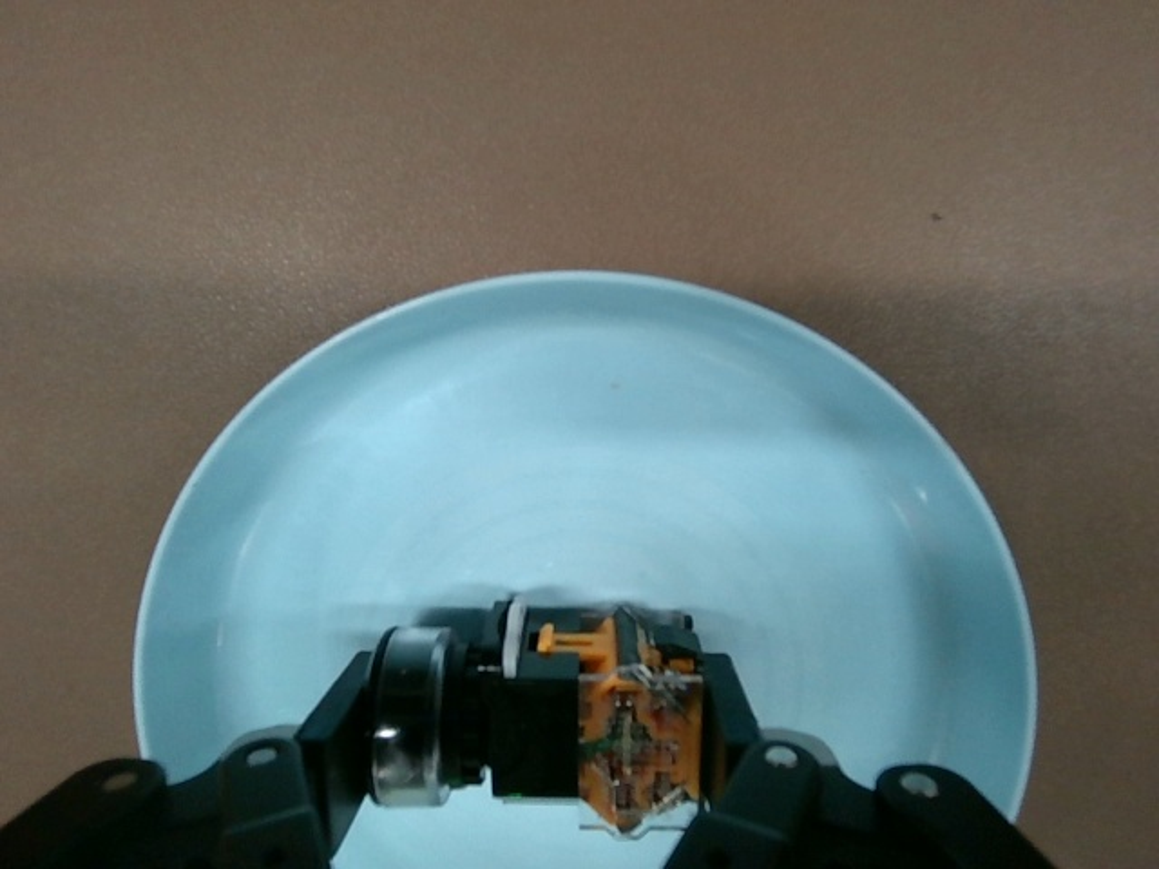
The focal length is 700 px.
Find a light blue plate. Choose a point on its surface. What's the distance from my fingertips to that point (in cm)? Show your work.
Where the fingertips would meet: at (541, 707), depth ~ 16.4 cm
Light blue plate: at (569, 435), depth ~ 14.9 cm
Forward = object depth - fingertip depth = 14.9 - 16.4 = -1.5 cm
Right of the fingertips ~ 0.7 cm
Down from the fingertips ~ -6.4 cm
Total distance = sqrt(forward**2 + right**2 + down**2) = sqrt((-1.5)**2 + 0.7**2 + (-6.4)**2) = 6.6 cm
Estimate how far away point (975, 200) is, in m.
0.145
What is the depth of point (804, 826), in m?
0.096
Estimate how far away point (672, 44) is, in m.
0.141
